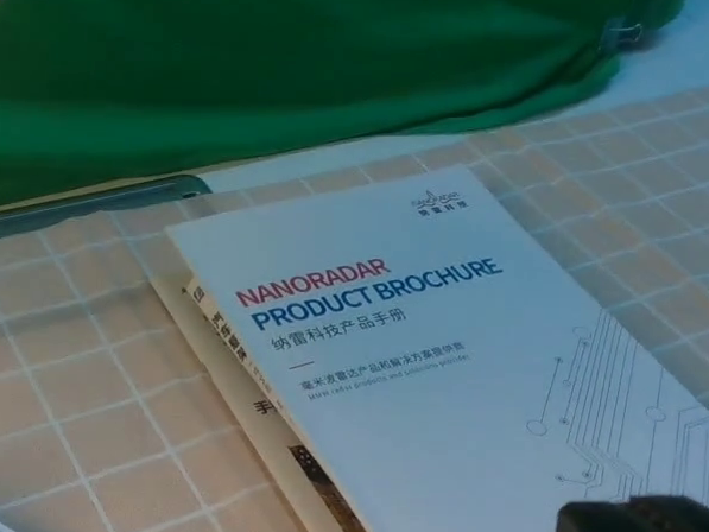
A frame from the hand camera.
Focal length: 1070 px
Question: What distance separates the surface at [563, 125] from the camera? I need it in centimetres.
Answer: 76.7 centimetres

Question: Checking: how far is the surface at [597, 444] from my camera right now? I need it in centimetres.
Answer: 50.3 centimetres

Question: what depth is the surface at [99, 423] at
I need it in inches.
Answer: 21.1 inches

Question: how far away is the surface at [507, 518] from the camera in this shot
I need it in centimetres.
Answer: 46.3 centimetres

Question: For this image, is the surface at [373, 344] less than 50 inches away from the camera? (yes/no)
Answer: yes

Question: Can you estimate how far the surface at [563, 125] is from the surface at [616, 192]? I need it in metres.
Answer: 0.071 metres

